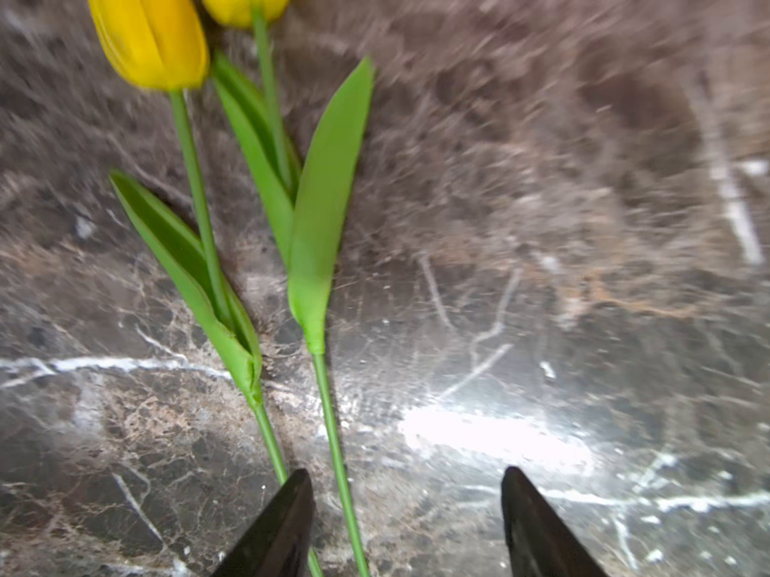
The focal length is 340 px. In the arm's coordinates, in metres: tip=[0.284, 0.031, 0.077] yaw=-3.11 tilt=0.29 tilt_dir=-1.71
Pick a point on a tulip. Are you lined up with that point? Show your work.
Tulip: pixel (152, 34)
Spot straight below the gripper: (397, 374)
Error right in the image ≈ -0.080 m
Error up in the image ≈ 0.125 m
Image right, in the arm's axes = (cos(yaw), sin(yaw)) = (cos(-3.11), sin(-3.11)) = (-1.000, -0.032)
Image up, in the arm's axes = (-sin(yaw), cos(yaw)) = (0.032, -1.000)
Move = error right · image right + error up · image up = -0.080 · (-1.000, -0.032) + 0.125 · (0.032, -1.000) = (0.084, -0.122) m
Target = tip + move = (0.284, 0.031) + (0.084, -0.122) = (0.368, -0.091) m
Length of the move = √(0.084² + (-0.122)²) = 0.148 m
Lined up (within 0.02 m)? 0.148 ≥ 0.02, so no
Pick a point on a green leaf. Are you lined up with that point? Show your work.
Green leaf: pixel (323, 187)
Spot straight below the gripper: (397, 374)
Error right in the image ≈ -0.029 m
Error up in the image ≈ 0.081 m
Image right, in the arm's axes = (cos(yaw), sin(yaw)) = (cos(-3.11), sin(-3.11)) = (-1.000, -0.032)
Image up, in the arm's axes = (-sin(yaw), cos(yaw)) = (0.032, -1.000)
Move = error right · image right + error up · image up = -0.029 · (-1.000, -0.032) + 0.081 · (0.032, -1.000) = (0.032, -0.080) m
Target = tip + move = (0.284, 0.031) + (0.032, -0.080) = (0.316, -0.049) m
Length of the move = √(0.032² + (-0.080)²) = 0.086 m
Lined up (within 0.02 m)? 0.086 ≥ 0.02, so no
